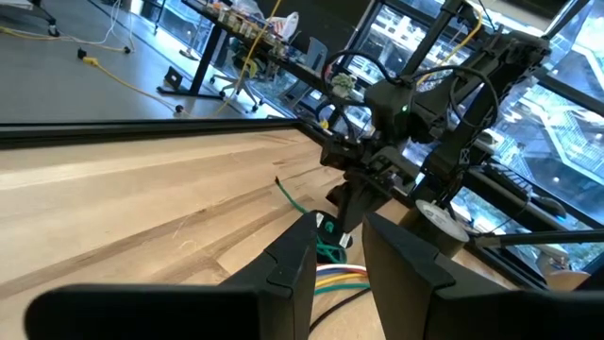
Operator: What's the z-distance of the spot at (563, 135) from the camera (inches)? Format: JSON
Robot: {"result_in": 121.4}
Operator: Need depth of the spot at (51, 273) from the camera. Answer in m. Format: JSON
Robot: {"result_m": 0.214}
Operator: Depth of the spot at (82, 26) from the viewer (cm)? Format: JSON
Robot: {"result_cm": 309.3}
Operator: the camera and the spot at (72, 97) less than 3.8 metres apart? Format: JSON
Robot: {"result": true}
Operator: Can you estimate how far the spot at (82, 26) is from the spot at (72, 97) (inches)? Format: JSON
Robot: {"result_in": 67.0}
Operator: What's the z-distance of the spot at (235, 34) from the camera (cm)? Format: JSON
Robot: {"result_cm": 233.2}
